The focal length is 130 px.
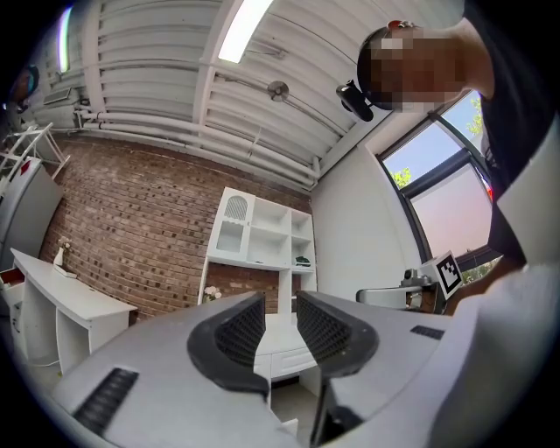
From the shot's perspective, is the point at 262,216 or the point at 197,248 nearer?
the point at 197,248

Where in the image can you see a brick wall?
(132, 211)

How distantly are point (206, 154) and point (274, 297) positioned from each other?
195.6 centimetres

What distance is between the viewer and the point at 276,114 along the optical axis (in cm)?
136.8

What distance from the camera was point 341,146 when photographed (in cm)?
158.9

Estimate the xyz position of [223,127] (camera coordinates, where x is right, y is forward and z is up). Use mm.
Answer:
(-775, 1507, 1324)

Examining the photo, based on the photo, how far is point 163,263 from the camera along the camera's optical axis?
3.070 ft

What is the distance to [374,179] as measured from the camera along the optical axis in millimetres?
1223

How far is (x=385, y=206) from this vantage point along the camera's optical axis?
107.5 cm

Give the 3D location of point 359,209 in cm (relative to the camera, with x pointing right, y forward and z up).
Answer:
(90.3, 135.0, 14.7)

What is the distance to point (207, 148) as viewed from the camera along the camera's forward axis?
146.5cm

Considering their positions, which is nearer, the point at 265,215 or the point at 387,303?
the point at 387,303

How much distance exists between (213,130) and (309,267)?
6.005ft

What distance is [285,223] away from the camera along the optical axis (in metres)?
1.445

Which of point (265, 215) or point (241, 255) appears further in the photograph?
point (265, 215)

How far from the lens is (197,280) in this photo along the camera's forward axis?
1.030 m

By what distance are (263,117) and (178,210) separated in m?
1.544

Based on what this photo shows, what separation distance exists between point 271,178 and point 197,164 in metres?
1.079
